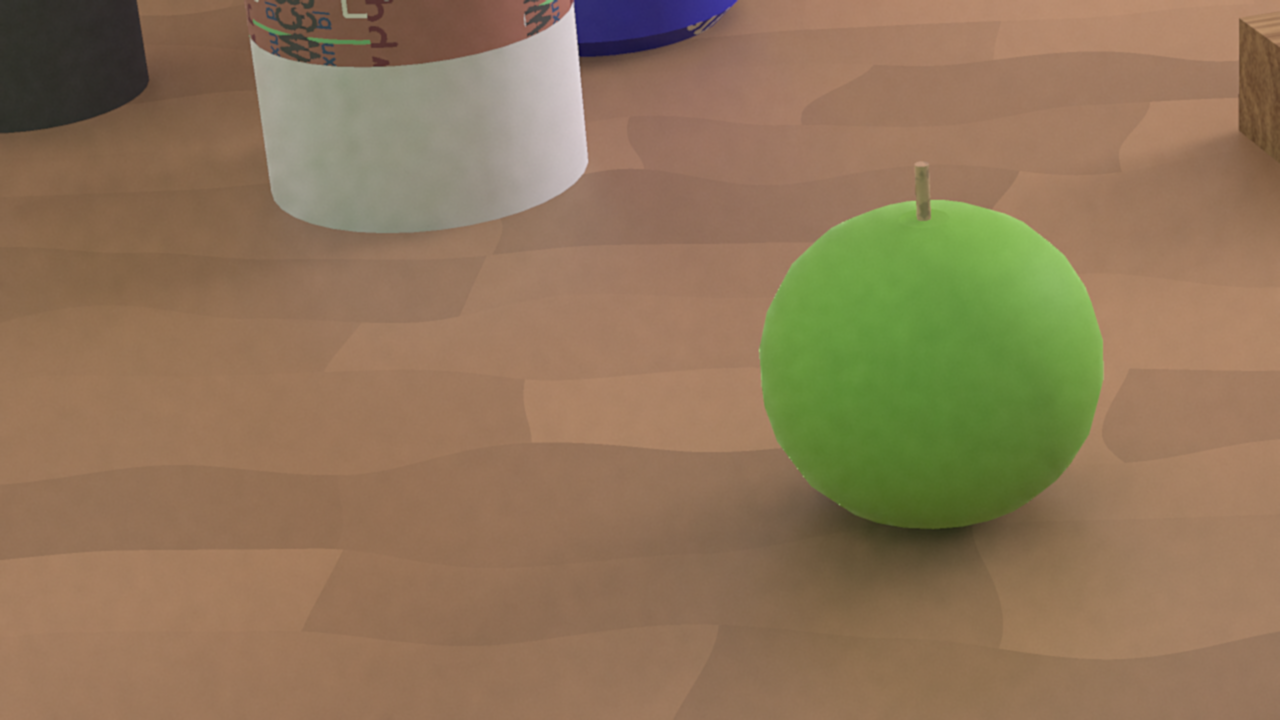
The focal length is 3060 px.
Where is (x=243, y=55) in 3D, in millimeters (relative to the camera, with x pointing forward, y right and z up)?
(823, -107, 82)

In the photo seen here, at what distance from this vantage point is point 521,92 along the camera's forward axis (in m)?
0.69

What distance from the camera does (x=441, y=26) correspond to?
0.68 metres

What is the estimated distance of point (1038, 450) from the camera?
1.719 ft

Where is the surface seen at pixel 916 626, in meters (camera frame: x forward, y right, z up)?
(0.517, 0.047, -0.045)

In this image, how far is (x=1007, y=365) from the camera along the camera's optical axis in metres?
0.52

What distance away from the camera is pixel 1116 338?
615 millimetres

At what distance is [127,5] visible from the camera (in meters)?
0.79

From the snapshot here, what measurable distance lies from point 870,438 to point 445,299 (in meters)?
0.16

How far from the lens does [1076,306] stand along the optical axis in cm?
52.9

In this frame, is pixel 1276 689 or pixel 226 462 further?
pixel 226 462

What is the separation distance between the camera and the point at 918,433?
51.7cm

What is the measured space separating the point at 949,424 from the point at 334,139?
0.22 metres

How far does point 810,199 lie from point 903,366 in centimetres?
18.5

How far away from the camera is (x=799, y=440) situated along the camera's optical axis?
1.744ft

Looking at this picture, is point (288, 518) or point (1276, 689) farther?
point (288, 518)

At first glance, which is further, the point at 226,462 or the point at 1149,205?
the point at 1149,205

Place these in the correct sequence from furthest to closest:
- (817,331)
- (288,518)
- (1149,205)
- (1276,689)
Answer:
(1149,205) > (288,518) > (817,331) > (1276,689)

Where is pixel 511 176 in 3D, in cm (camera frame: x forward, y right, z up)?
(69.9, -2.9, 4.2)

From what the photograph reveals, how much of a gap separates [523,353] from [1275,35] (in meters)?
0.19

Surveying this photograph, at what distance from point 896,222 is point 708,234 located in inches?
5.99

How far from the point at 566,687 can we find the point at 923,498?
0.07 meters

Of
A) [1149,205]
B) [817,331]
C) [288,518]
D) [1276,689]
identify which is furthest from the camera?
[1149,205]
